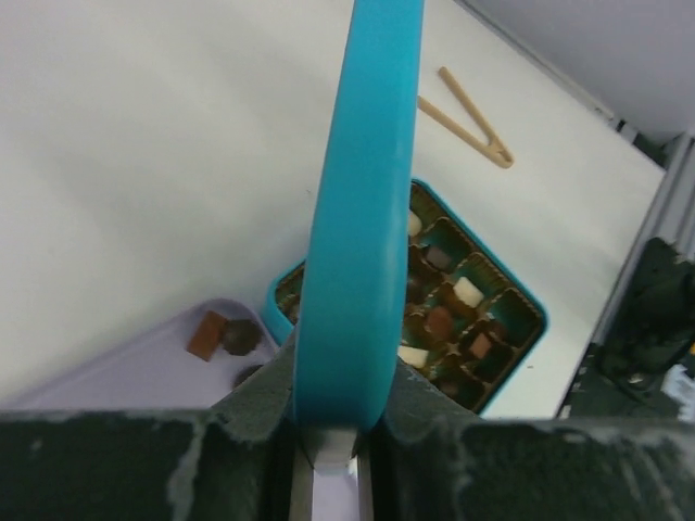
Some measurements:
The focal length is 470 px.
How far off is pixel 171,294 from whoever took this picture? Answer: Around 0.379 m.
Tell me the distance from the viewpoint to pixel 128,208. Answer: Around 0.394 m.
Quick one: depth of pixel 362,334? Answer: Around 0.060 m.
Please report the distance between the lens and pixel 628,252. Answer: Around 0.539 m.
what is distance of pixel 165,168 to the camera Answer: Around 0.416 m.
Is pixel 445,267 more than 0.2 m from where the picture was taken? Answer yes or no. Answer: Yes.
